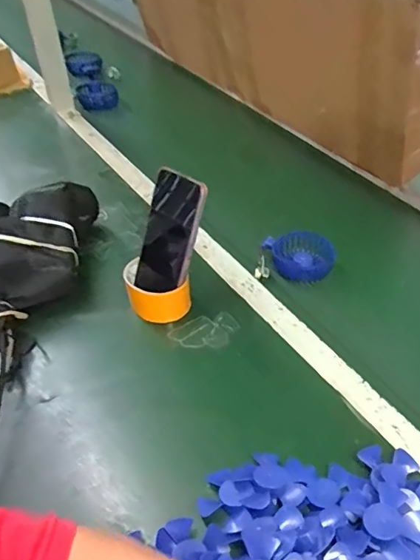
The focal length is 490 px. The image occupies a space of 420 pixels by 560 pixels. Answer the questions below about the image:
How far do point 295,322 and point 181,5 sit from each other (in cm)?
99.7

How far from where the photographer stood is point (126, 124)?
1.263 metres

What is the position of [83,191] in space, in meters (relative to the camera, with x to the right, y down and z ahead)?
(-0.177, -0.119, 0.760)

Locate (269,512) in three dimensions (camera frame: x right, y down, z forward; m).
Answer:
(0.050, 0.200, 0.389)

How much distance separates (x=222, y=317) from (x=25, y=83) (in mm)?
869

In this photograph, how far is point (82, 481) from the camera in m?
0.448

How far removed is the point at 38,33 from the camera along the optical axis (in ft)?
3.126

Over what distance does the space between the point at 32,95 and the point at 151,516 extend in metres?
1.031

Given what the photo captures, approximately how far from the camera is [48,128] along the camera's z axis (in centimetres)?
113.8

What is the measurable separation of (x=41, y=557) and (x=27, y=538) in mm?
13

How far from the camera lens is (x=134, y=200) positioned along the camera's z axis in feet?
2.734

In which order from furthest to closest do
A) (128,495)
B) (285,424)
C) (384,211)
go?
(384,211)
(285,424)
(128,495)

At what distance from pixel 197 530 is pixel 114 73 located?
117.0cm

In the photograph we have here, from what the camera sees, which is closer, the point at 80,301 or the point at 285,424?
the point at 285,424

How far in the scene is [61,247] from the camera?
25.47 inches

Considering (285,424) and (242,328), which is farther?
(242,328)

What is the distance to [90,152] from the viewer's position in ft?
3.271

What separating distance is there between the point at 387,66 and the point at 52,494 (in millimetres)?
749

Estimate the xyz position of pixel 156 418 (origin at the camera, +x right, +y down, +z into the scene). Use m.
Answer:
(-0.060, 0.156, 0.538)

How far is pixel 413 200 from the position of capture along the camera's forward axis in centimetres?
82.6

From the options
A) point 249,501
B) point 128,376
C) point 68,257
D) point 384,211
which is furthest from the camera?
point 384,211

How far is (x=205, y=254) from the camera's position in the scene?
73.5 cm

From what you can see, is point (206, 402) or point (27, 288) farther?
point (27, 288)
